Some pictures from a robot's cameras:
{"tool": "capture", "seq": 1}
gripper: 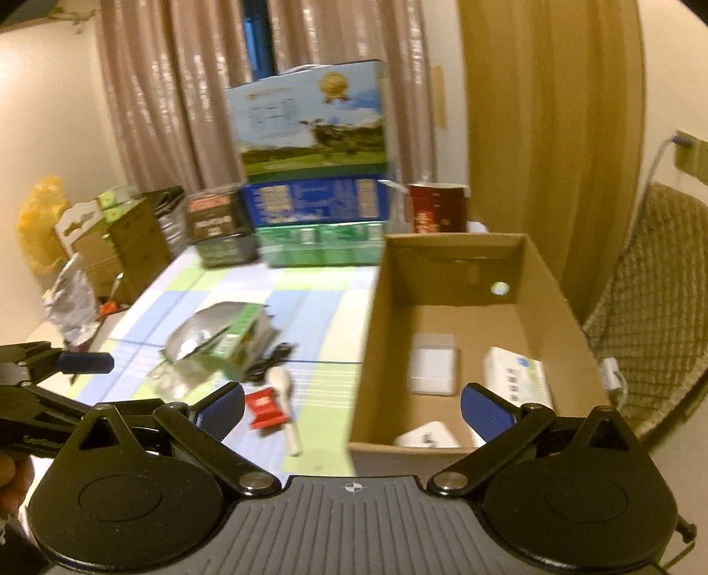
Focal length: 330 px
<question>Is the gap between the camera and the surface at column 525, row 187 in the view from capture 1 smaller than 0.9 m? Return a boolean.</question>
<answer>true</answer>
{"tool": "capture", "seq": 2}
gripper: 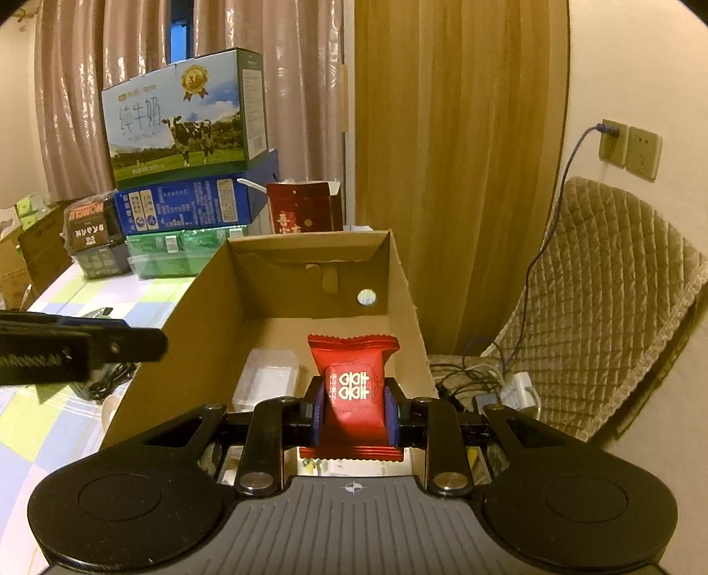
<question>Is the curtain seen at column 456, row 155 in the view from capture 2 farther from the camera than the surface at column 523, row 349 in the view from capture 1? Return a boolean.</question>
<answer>true</answer>
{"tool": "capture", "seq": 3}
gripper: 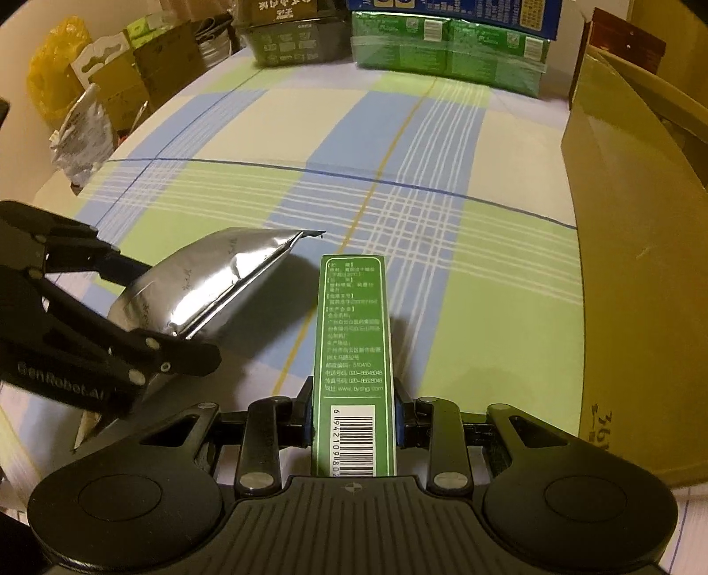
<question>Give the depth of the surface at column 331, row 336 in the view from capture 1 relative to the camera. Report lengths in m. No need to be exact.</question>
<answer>0.51</answer>
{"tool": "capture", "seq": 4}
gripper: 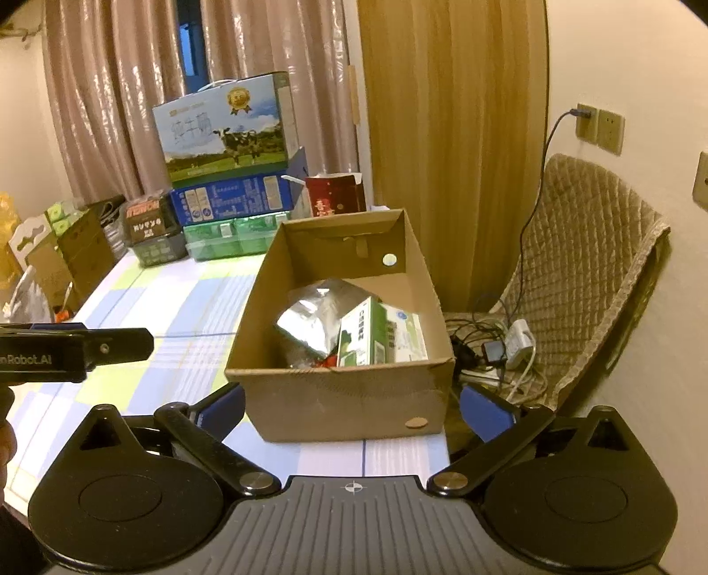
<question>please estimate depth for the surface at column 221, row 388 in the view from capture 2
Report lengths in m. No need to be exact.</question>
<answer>0.36</answer>
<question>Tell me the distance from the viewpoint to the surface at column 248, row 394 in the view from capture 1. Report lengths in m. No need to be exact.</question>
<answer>0.42</answer>
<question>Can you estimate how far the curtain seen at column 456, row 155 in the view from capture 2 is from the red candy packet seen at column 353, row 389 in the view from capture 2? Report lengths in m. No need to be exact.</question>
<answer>0.67</answer>
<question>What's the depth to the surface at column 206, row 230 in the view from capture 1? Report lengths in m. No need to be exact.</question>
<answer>0.66</answer>
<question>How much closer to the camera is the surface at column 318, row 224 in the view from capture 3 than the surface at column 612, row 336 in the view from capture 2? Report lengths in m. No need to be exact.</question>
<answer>0.20</answer>
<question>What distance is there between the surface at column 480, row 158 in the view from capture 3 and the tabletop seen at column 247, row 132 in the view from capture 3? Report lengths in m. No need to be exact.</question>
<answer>0.25</answer>
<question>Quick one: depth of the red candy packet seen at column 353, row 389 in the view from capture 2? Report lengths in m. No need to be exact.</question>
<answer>0.13</answer>
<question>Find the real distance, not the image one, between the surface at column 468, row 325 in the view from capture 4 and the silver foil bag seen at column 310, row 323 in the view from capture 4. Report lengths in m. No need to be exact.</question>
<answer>0.63</answer>
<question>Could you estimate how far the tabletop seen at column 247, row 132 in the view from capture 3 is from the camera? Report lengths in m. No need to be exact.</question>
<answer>0.33</answer>
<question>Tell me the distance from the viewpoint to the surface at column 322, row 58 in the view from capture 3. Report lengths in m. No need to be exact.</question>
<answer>0.41</answer>
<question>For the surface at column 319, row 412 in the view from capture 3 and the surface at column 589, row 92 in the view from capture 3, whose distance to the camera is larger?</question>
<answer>surface at column 589, row 92 in the view from capture 3</answer>
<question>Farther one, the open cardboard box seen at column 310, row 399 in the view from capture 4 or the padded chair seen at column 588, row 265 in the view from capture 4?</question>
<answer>padded chair</answer>
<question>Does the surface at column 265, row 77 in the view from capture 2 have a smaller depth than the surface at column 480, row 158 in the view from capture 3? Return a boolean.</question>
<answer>false</answer>
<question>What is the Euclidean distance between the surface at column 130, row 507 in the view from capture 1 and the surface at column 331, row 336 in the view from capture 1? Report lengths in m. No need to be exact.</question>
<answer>0.47</answer>
